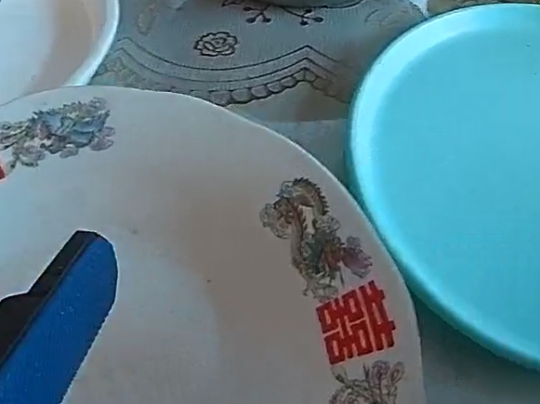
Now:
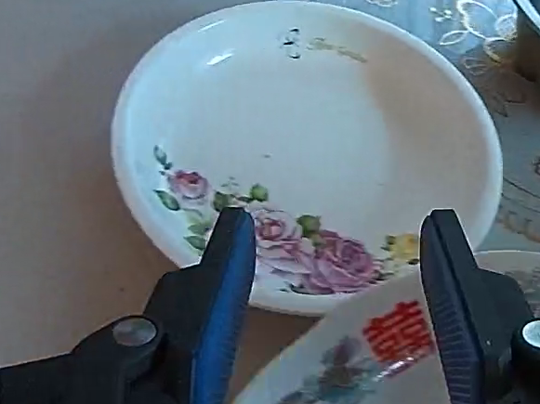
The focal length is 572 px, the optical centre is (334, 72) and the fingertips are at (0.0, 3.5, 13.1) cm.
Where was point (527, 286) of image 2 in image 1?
[84, 116]
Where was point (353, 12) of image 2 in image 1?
out of view
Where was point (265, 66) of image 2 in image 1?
out of view
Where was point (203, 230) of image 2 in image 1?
out of view
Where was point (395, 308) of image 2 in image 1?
out of view
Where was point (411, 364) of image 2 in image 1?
out of view
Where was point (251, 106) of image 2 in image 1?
out of view
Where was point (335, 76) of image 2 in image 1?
[22, 7]
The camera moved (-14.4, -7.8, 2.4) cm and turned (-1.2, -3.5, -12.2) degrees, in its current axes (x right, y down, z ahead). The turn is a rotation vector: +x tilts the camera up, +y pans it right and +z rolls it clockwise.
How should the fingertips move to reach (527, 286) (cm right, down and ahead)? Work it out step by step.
In image 1: (84, 116)
Lens distortion: too large to triangulate
Depth by eye: about 17.4 cm
Right of the camera: about 6.4 cm
Down from the camera: about 7.1 cm
From the fingertips = (right, down, depth) - fingertips = (6.4, 7.1, 17.4) - (0.0, 3.5, 13.1) = (6.4, 3.6, 4.3) cm
Would closing now pinch that exact spot? no
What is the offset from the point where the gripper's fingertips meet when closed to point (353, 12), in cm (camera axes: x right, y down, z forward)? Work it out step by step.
In image 1: out of view, so can't triangulate
Depth by eye: about 27.3 cm
Right of the camera = (x - centre x) * depth / focal length = (353 - 334) * 27.3 / 572 = 0.9 cm
Down from the camera = (y - centre y) * depth / focal length = (12 - 72) * 27.3 / 572 = -2.9 cm
From the fingertips = (right, down, depth) - fingertips = (0.9, -2.9, 27.3) - (0.0, 3.5, 13.1) = (0.9, -6.4, 14.2) cm
Would closing now pinch that exact spot? no
